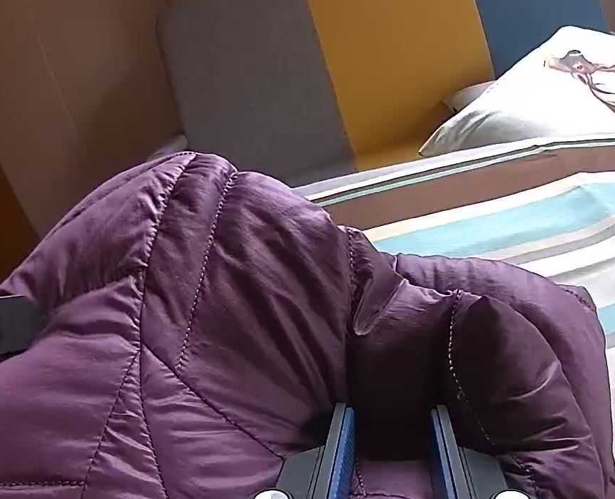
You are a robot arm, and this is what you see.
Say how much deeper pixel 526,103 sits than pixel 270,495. approx. 49.4 cm
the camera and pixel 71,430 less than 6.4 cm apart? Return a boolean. false
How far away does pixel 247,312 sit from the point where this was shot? approx. 11.8 cm
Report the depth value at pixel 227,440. approx. 10.0 cm
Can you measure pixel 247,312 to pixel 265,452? approx. 3.7 cm
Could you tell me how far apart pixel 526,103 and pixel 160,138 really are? approx. 115.7 cm
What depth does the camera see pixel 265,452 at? approx. 10.1 cm
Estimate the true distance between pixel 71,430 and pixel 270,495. approx. 5.9 cm
